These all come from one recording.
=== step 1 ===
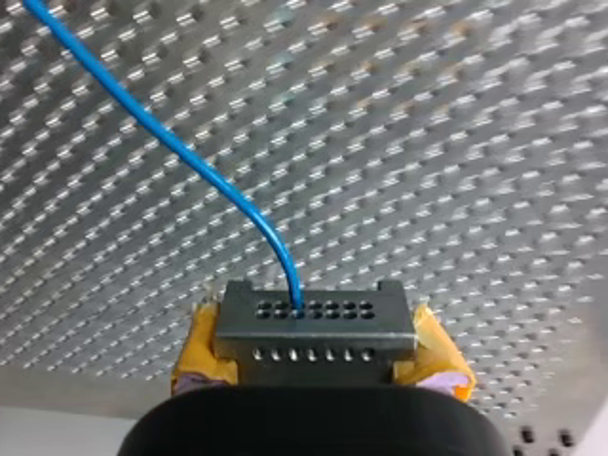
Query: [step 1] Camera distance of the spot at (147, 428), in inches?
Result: 3.4 inches
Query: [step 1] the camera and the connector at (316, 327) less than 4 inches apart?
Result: No
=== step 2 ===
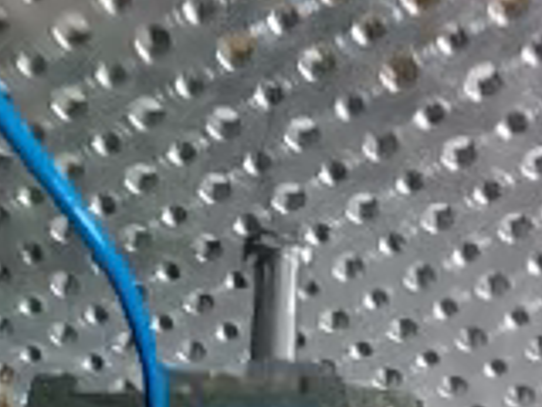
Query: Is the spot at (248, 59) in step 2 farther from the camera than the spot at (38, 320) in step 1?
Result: No
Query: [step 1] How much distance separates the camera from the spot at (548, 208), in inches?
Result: 12.3 inches
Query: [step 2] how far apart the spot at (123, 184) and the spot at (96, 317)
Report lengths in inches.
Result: 2.0 inches
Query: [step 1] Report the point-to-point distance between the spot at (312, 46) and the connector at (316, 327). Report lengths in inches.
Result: 7.0 inches
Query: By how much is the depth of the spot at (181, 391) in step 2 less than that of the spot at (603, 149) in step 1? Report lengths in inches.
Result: 5.8 inches
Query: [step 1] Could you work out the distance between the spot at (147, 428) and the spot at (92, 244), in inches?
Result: 11.9 inches
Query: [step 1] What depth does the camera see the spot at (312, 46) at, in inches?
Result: 10.6 inches
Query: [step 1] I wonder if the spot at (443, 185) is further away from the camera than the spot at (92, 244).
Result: No
